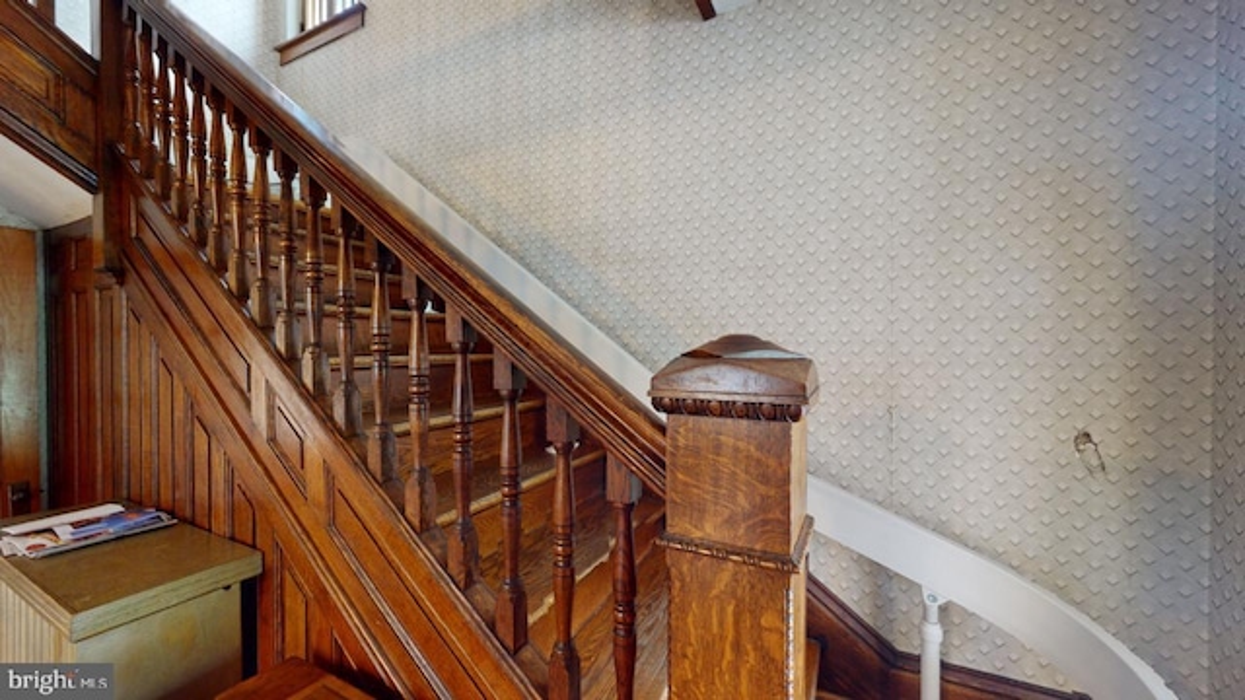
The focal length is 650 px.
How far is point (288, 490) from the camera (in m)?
1.53
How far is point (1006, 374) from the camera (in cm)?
173.7
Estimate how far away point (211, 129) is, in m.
1.76
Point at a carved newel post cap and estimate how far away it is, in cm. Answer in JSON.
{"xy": [738, 382], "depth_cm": 90.7}
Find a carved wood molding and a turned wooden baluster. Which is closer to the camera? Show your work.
Carved wood molding: at (746, 553), depth ≈ 91.7 cm
Turned wooden baluster: at (512, 504), depth ≈ 122.0 cm
Compare the depths: 91.7 < 122.0
Closer: carved wood molding
